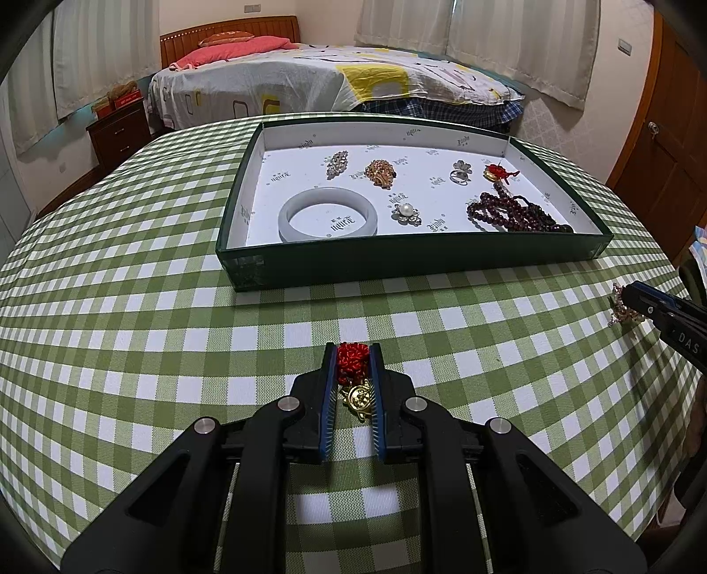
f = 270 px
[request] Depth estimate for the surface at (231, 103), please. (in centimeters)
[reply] 66.8 centimeters.
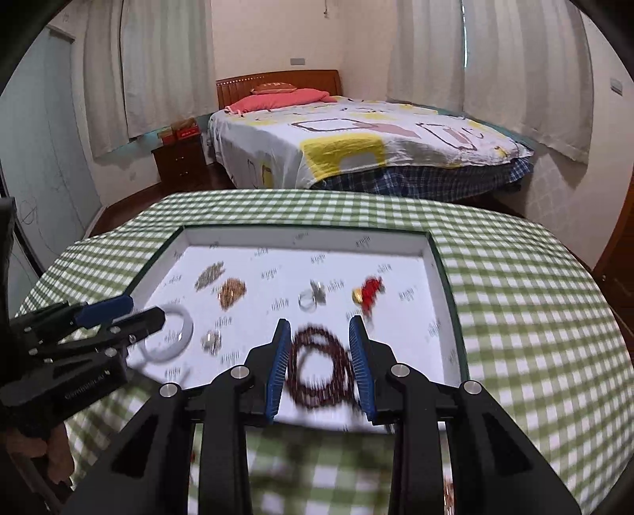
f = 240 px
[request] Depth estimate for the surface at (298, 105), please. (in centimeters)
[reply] 166.7 centimeters.
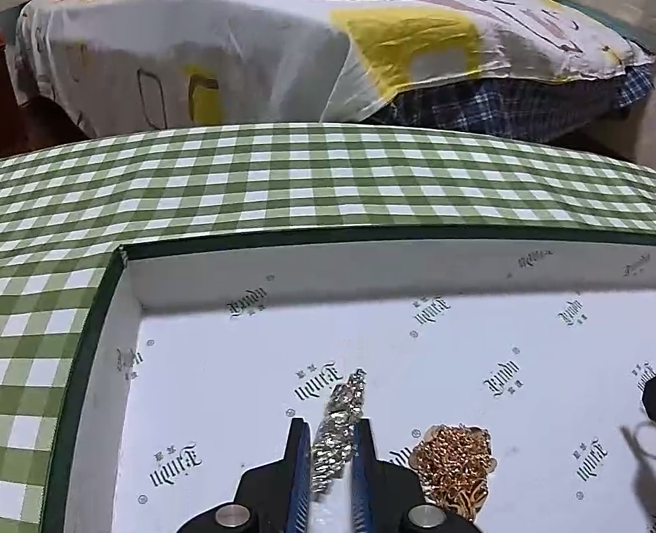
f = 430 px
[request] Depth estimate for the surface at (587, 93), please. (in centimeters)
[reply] 81.8 centimeters.
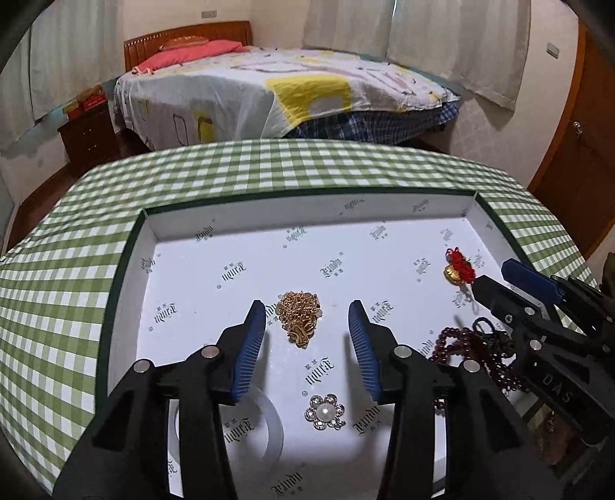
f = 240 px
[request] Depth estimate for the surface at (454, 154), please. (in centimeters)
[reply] 136.2 centimeters.
